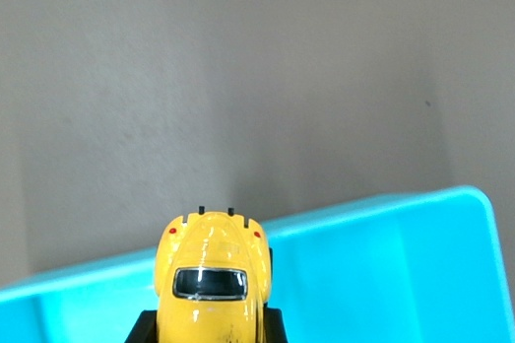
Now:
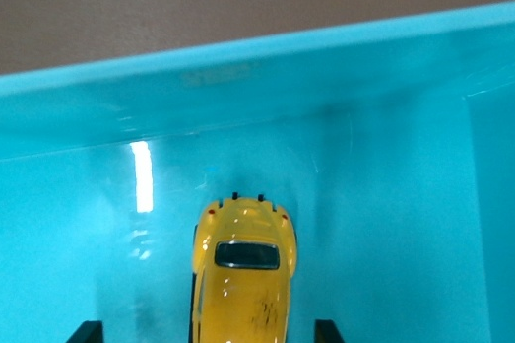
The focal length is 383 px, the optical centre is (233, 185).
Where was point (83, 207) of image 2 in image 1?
hidden
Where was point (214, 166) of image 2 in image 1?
hidden
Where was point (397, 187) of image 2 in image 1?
[354, 254]
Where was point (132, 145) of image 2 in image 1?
hidden
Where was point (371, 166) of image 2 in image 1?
[337, 243]
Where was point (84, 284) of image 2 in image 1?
hidden
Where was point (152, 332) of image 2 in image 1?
out of view
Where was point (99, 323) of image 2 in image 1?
on the gripper
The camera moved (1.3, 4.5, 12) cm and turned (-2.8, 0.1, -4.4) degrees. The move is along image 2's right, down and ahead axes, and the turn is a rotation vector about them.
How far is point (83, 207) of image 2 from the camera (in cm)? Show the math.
Match in image 1: hidden, so can't triangulate
Depth by eye ≈ 17.5 cm
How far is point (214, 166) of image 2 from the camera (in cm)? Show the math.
Match in image 1: hidden, so can't triangulate
Depth by eye ≈ 17.4 cm
